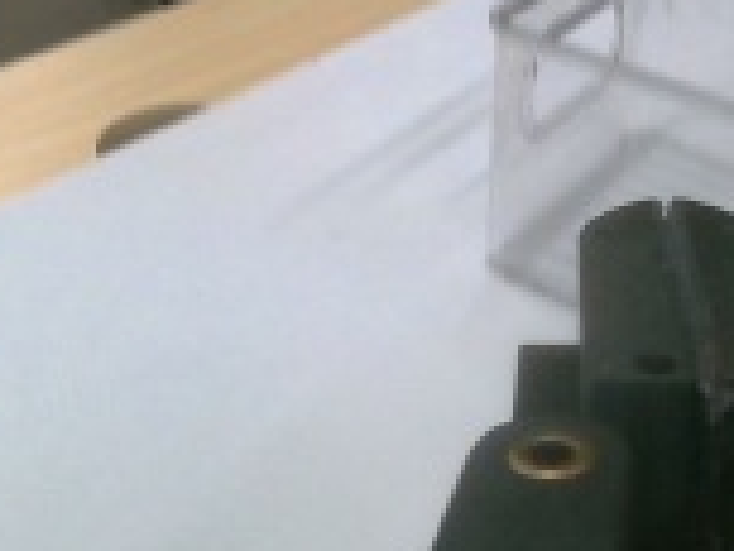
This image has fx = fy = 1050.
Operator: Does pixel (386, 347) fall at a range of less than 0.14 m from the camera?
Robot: nope
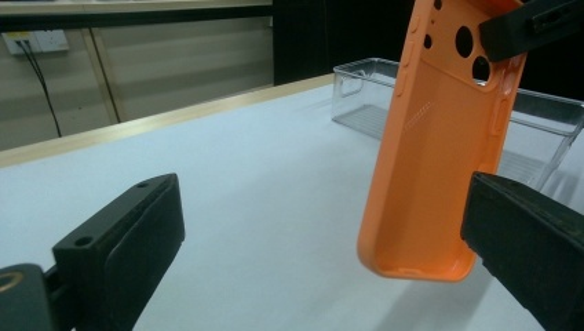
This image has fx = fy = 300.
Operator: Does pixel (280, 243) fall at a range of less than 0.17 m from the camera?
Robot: nope
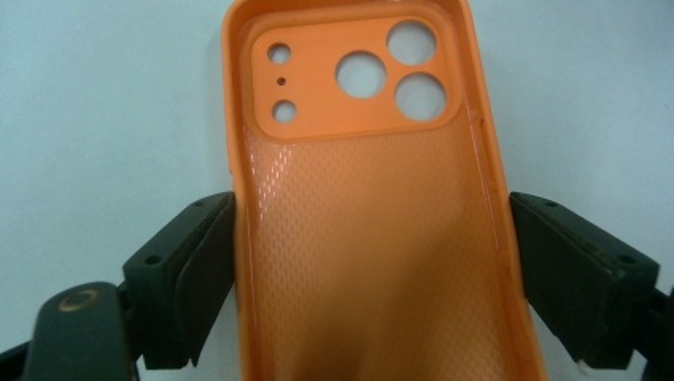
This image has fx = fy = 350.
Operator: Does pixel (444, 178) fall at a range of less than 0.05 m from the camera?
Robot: nope
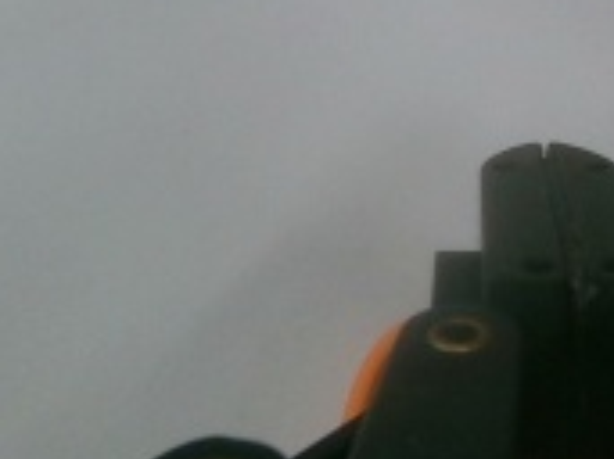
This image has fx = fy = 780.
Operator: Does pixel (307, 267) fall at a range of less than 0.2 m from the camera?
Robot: yep
